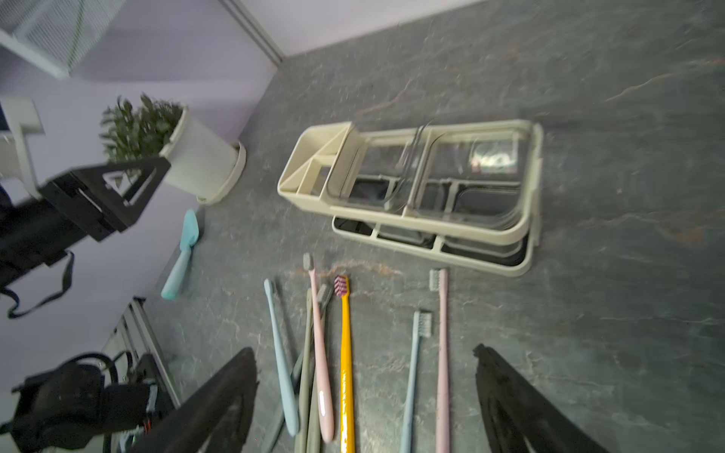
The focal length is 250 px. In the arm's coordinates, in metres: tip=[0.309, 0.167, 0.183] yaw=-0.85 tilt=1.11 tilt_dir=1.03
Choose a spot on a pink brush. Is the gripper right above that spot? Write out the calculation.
Pink brush: at (439, 274)
Spot straight below the gripper: (468, 379)
Offset right in the image ≈ -0.008 m
Offset up in the image ≈ 0.083 m
Image right, in the arm's axes = (cos(yaw), sin(yaw)) = (cos(-0.85), sin(-0.85)) = (0.660, -0.751)
Image up, in the arm's axes = (-sin(yaw), cos(yaw)) = (0.751, 0.660)
Move = offset right * image right + offset up * image up = -0.008 * (0.660, -0.751) + 0.083 * (0.751, 0.660) = (0.057, 0.061) m
New position = tip + move = (0.309, 0.167) + (0.057, 0.061) = (0.366, 0.228) m
Distance to move = sqrt(0.057^2 + 0.061^2) = 0.083 m
Lined up (within 0.02 m)? 0.083 >= 0.02, so no
